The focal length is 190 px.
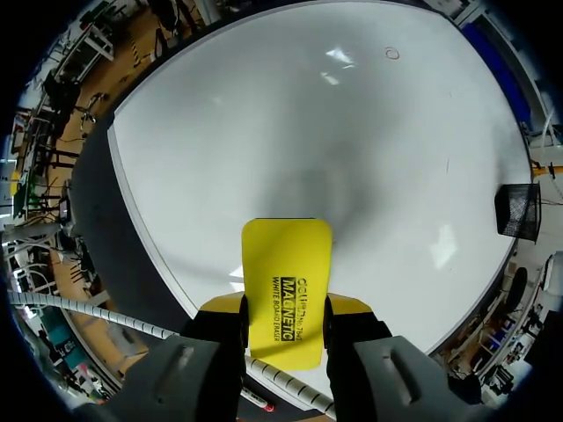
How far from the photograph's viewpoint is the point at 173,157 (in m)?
0.156

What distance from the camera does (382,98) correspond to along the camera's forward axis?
0.488ft

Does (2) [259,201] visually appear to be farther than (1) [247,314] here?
Yes

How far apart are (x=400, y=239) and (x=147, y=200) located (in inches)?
10.51

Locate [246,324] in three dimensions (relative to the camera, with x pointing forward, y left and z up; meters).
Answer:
(0.089, 0.022, -0.061)

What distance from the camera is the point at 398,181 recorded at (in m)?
0.155

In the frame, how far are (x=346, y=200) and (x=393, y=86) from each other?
152 millimetres

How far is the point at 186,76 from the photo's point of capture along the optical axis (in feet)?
0.488

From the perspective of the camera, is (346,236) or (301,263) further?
(346,236)

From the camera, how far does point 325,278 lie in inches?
3.79

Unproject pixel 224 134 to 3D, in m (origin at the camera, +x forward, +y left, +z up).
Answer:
(0.154, 0.057, 0.074)

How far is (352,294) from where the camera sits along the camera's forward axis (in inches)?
6.45

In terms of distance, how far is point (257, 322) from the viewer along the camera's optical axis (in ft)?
0.317

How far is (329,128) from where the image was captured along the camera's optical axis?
0.501 feet

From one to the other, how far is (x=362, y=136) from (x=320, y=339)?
17.0 centimetres

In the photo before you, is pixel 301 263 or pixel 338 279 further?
pixel 338 279

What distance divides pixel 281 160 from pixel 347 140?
6.4 centimetres

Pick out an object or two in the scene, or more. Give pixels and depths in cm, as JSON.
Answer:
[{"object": "eraser", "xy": [287, 263], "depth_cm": 9.6}]
